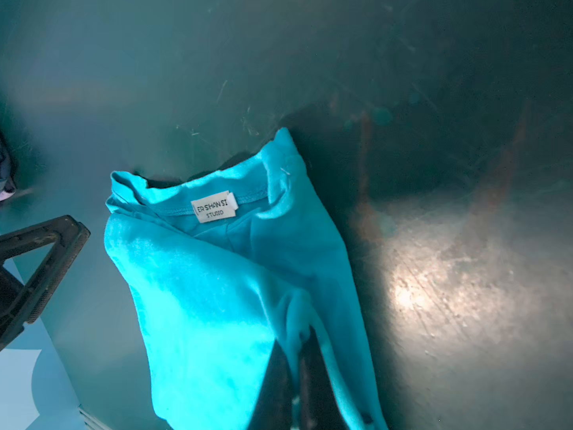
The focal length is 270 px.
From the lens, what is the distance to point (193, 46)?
145 millimetres

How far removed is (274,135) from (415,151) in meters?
0.068

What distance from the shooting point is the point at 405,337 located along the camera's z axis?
0.446 ft

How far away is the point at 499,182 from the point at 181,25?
171 millimetres

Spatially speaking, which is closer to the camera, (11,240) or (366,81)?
(366,81)

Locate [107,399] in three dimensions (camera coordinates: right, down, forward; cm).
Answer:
(-31.9, 30.4, 49.1)

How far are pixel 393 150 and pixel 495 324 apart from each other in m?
0.079

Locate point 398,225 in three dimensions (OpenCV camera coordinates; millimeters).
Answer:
(50, 4, 119)

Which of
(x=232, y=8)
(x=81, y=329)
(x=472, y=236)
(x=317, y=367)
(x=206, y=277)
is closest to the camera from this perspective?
(x=317, y=367)

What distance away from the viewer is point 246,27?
125 mm

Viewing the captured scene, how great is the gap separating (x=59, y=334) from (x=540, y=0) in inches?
29.73

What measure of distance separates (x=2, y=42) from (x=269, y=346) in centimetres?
40.4

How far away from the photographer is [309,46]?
11.3cm

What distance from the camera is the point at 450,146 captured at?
0.325ft

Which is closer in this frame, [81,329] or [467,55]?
[467,55]

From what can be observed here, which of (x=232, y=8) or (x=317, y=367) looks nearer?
(x=317, y=367)

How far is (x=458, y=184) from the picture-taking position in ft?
0.334

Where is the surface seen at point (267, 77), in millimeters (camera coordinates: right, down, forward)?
(-9, -64, 128)

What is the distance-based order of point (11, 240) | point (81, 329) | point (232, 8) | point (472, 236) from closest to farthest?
1. point (472, 236)
2. point (232, 8)
3. point (11, 240)
4. point (81, 329)

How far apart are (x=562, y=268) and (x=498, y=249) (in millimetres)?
19

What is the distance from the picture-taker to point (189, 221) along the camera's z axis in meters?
0.187

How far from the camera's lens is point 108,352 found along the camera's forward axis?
0.402 meters

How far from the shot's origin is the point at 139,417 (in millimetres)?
417
